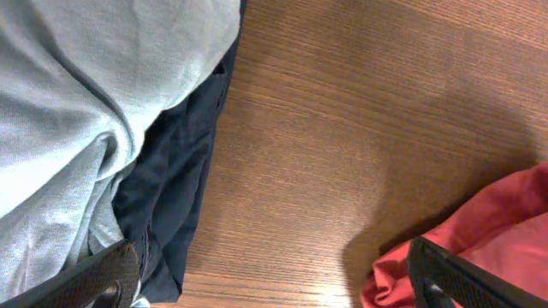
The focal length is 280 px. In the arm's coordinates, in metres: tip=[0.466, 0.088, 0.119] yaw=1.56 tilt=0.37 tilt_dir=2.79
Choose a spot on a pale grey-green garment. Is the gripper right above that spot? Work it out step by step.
Pale grey-green garment: pixel (105, 59)
Where the gripper would land: (252, 180)
Error right in the picture ≈ -0.066 m
Error up in the picture ≈ 0.070 m
Picture right, in the arm's axes = (cos(yaw), sin(yaw)) = (cos(1.56), sin(1.56)) = (0.011, 1.000)
Picture up, in the arm's axes = (-sin(yaw), cos(yaw)) = (-1.000, 0.011)
Move = error right × picture right + error up × picture up = -0.066 × (0.011, 1.000) + 0.070 × (-1.000, 0.011) = (-0.071, -0.065) m
Target = tip + move = (0.466, 0.088) + (-0.071, -0.065) = (0.395, 0.023) m
Length of the move = √((-0.071)² + (-0.065)²) = 0.096 m
Lined up (within 0.02 m)? 0.096 ≥ 0.02, so no
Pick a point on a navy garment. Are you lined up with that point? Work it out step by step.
Navy garment: pixel (147, 217)
Where the gripper would land: (252, 180)
Error right in the picture ≈ -0.058 m
Error up in the picture ≈ -0.005 m
Picture right, in the arm's axes = (cos(yaw), sin(yaw)) = (cos(1.56), sin(1.56)) = (0.011, 1.000)
Picture up, in the arm's axes = (-sin(yaw), cos(yaw)) = (-1.000, 0.011)
Move = error right × picture right + error up × picture up = -0.058 × (0.011, 1.000) + (-0.005) × (-1.000, 0.011) = (0.004, -0.058) m
Target = tip + move = (0.466, 0.088) + (0.004, -0.058) = (0.470, 0.030) m
Length of the move = √(0.004² + (-0.058)²) = 0.058 m
Lined up (within 0.02 m)? 0.058 ≥ 0.02, so no
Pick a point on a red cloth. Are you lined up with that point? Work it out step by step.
Red cloth: pixel (493, 232)
Where the gripper would land: (252, 180)
Error right in the picture ≈ 0.190 m
Error up in the picture ≈ -0.040 m
Picture right, in the arm's axes = (cos(yaw), sin(yaw)) = (cos(1.56), sin(1.56)) = (0.011, 1.000)
Picture up, in the arm's axes = (-sin(yaw), cos(yaw)) = (-1.000, 0.011)
Move = error right × picture right + error up × picture up = 0.190 × (0.011, 1.000) + (-0.040) × (-1.000, 0.011) = (0.042, 0.190) m
Target = tip + move = (0.466, 0.088) + (0.042, 0.190) = (0.508, 0.278) m
Length of the move = √(0.042² + 0.190²) = 0.195 m
Lined up (within 0.02 m)? 0.195 ≥ 0.02, so no
